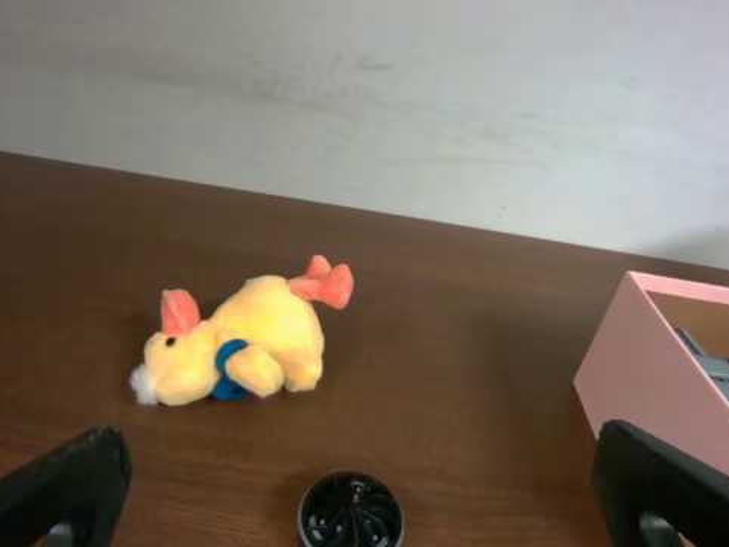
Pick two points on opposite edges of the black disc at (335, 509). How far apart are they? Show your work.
Real span ≈ 4.9 cm
Edges: (299, 509), (400, 509)
Span in pixels = 400 - 299 = 101 px
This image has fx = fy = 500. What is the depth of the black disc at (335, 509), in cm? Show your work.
Depth = focal length × real span / span in pixels = 500 × 4.9 / 101 = 24.3 cm
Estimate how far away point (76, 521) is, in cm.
8.1
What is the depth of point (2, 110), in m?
0.60
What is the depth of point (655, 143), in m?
0.56
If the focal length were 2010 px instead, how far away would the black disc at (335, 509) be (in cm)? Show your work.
Depth = focal length × real span / span in pixels = 2010 × 4.9 / 101 = 97.5 cm
